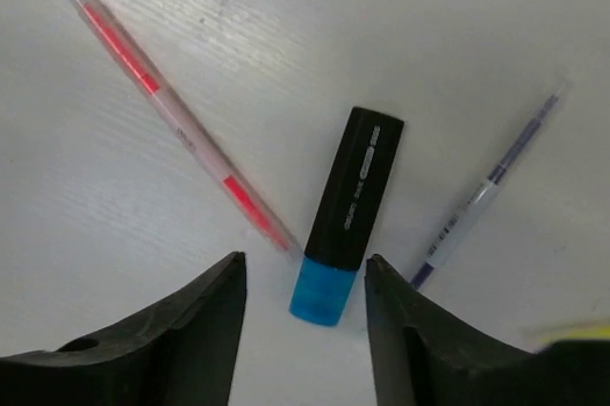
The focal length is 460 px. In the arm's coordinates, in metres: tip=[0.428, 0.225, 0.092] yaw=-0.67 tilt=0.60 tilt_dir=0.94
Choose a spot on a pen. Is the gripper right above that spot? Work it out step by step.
Pen: pixel (99, 17)
Going straight down, the gripper lands at: (315, 209)
Error right in the image: about -0.092 m
Error up in the image: about 0.084 m
Image right, in the arm's axes = (cos(yaw), sin(yaw)) = (cos(-0.67), sin(-0.67)) = (0.784, -0.621)
Image up, in the arm's axes = (-sin(yaw), cos(yaw)) = (0.621, 0.784)
Move = error right * image right + error up * image up = -0.092 * (0.784, -0.621) + 0.084 * (0.621, 0.784) = (-0.020, 0.123) m
Target = tip + move = (0.428, 0.225) + (-0.020, 0.123) = (0.408, 0.348) m
Length of the move = sqrt((-0.020)^2 + 0.123^2) = 0.125 m
Lined up (within 0.02 m)? 0.125 >= 0.02, so no
